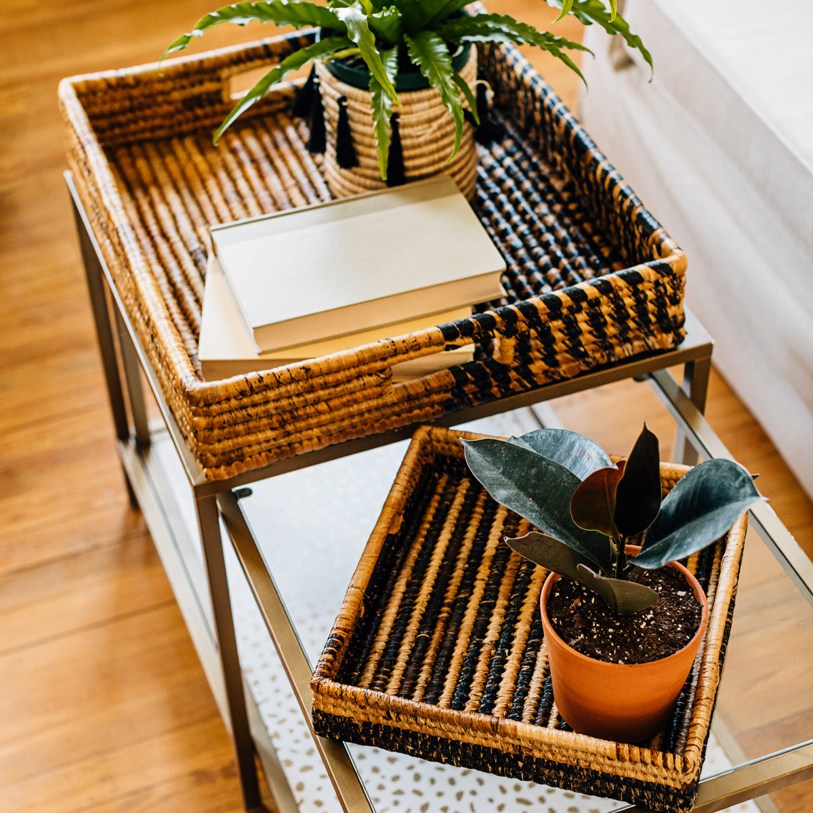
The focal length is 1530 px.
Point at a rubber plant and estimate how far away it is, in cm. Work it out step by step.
Location: (608, 507)
Edge pixels: (476, 478), (730, 527)
Size in the image = √((730 - 476)² + (527 - 478)²) = 259 px
Physical size ≈ 17.6 cm
Distance from the camera = focal length · physical size / size in the image = 1530 · 17.6 / 259 = 104.0 cm
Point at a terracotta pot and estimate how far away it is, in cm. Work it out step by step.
Location: (618, 683)
Edge pixels: (554, 696), (692, 662)
Size in the image = √((692 - 554)² + (696 - 662)²) = 142 px
Physical size ≈ 9.9 cm
Distance from the camera = focal length · physical size / size in the image = 1530 · 9.9 / 142 = 106.7 cm
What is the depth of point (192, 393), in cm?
120.9
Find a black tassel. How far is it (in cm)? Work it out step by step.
Location: (316, 121)
Edge pixels: (314, 76), (316, 152)
Size in the image = √((316 - 314)² + (152 - 76)²) = 76 px
Physical size ≈ 7.2 cm
Distance from the camera = focal length · physical size / size in the image = 1530 · 7.2 / 76 = 144.9 cm
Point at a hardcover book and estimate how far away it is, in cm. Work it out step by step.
Location: (357, 263)
Edge pixels: (230, 283), (491, 241)
Size in the image = √((491 - 230)² + (283 - 241)²) = 264 px
Physical size ≈ 23.6 cm
Distance from the camera = focal length · physical size / size in the image = 1530 · 23.6 / 264 = 136.8 cm
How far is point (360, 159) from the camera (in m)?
1.44
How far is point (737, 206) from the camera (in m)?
1.80
